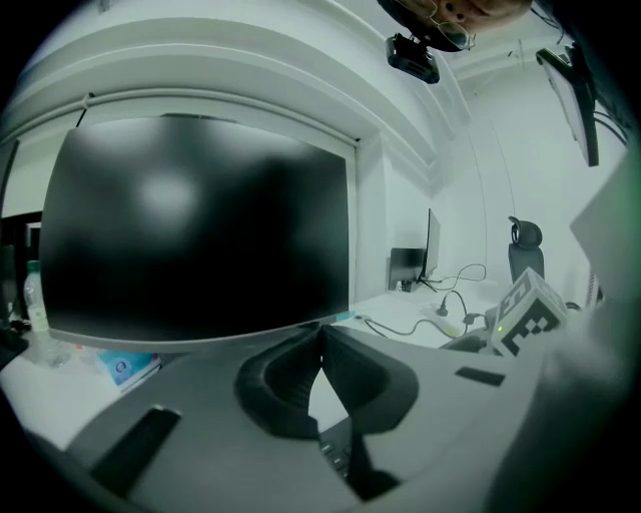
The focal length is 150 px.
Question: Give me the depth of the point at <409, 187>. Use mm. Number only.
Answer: 1060

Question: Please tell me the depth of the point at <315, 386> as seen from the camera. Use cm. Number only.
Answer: 22

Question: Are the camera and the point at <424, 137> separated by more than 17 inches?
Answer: yes

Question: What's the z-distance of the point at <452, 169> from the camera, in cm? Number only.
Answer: 116

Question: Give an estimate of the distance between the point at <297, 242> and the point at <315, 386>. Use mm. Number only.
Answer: 257

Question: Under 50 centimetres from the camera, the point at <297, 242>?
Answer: yes

